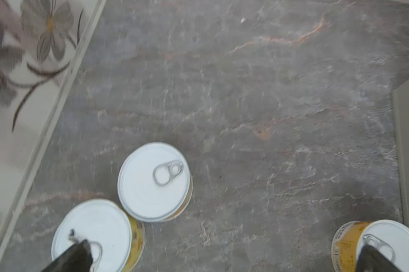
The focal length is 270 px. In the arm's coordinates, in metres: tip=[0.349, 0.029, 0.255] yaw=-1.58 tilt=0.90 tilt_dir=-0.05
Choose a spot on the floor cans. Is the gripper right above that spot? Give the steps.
Floor cans: at (155, 182)
Spot straight below the gripper: (205, 241)
Error right in the image ≈ -0.056 m
Error up in the image ≈ 0.054 m
Image right, in the arm's axes = (cos(yaw), sin(yaw)) = (cos(-1.58), sin(-1.58)) = (-0.009, -1.000)
Image up, in the arm's axes = (-sin(yaw), cos(yaw)) = (1.000, -0.009)
Move = error right × image right + error up × image up = -0.056 × (-0.009, -1.000) + 0.054 × (1.000, -0.009) = (0.055, 0.056) m
Target = tip + move = (0.349, 0.029) + (0.055, 0.056) = (0.404, 0.085) m
Distance to move = √(0.055² + 0.056²) = 0.078 m
Lined up (within 0.02 m)? 0.078 ≥ 0.02, so no
